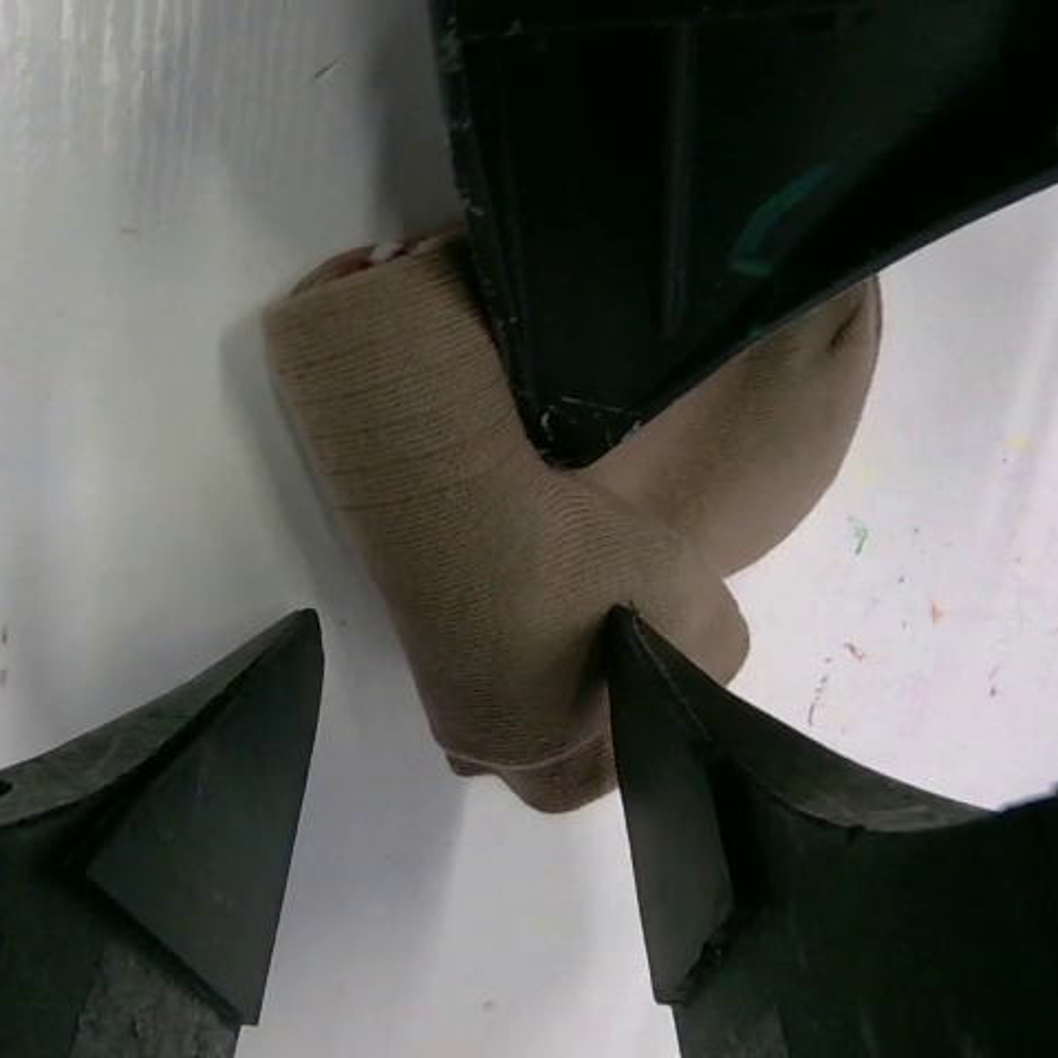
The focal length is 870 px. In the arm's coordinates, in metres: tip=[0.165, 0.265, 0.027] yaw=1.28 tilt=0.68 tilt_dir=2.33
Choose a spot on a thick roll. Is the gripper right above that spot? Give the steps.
Thick roll: pixel (474, 530)
Where the gripper would land: (460, 632)
Gap right in the image: about -0.001 m
Gap up in the image: about 0.022 m
Image right, in the arm's axes = (cos(yaw), sin(yaw)) = (cos(1.28), sin(1.28)) = (0.287, 0.958)
Image up, in the arm's axes = (-sin(yaw), cos(yaw)) = (-0.958, 0.287)
Move = gap right * image right + gap up * image up = -0.001 * (0.287, 0.958) + 0.022 * (-0.958, 0.287) = (-0.021, 0.005) m
New position = tip + move = (0.165, 0.265) + (-0.021, 0.005) = (0.144, 0.270) m
Length of the move = sqrt((-0.021)^2 + 0.005^2) = 0.022 m
Lined up (within 0.02 m)? 0.022 >= 0.02, so no
